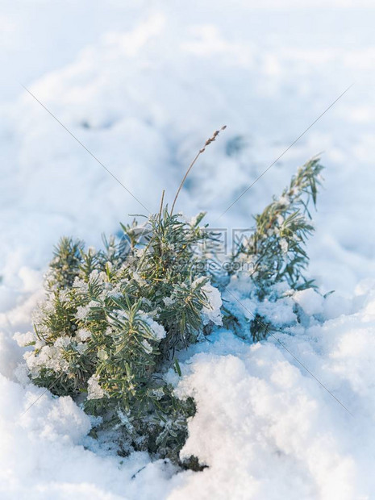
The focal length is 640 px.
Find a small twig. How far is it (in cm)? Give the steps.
Location: (194, 160)
Endpoints: (171, 214), (224, 125)
Span in pixels = sqrt((224 - 171)^2 + (214 - 125)^2) = 104 px
Real span: about 12.5 cm
Distance = focal length * real span / span in pixels = 640 * 12.5 / 104 = 76.9 cm
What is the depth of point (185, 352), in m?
0.799
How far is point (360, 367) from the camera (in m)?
0.759
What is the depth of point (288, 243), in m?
0.956
